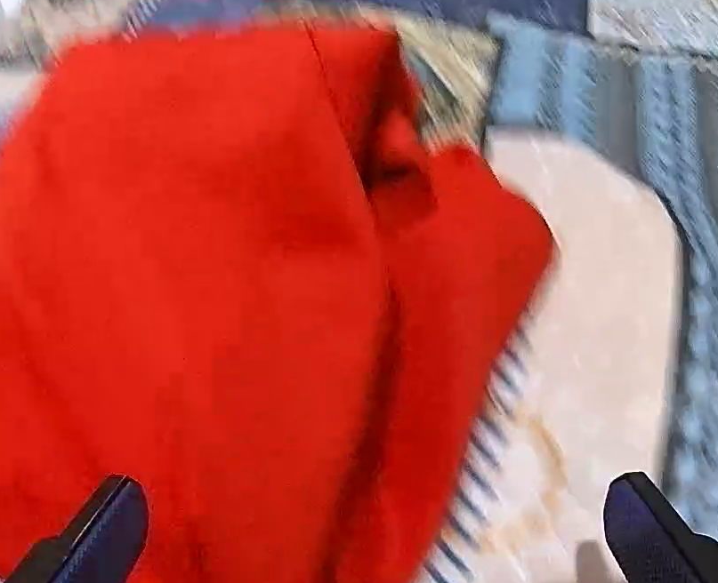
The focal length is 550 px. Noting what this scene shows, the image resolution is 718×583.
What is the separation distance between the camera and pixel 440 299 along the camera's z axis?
0.630 ft

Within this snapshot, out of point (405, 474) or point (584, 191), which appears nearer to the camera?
point (405, 474)

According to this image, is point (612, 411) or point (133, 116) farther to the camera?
point (133, 116)

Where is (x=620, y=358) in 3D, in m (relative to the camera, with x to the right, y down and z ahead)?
(0.099, 0.025, 0.189)

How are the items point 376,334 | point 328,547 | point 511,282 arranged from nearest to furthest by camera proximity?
point 328,547 < point 376,334 < point 511,282

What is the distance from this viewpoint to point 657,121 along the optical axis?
273 millimetres

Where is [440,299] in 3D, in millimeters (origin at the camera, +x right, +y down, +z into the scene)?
(29, 3, 192)

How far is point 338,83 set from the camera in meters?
0.188

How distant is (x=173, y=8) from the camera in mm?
461

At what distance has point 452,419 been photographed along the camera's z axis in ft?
0.585

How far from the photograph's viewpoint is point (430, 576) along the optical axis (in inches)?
6.62

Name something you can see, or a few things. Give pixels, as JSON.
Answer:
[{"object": "folded red garment", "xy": [208, 341]}]

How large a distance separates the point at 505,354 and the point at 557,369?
0.022 meters

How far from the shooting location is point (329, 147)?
0.184 m

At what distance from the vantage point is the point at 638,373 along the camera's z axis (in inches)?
7.25

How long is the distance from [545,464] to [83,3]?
0.601 meters

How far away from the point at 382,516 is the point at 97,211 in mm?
157
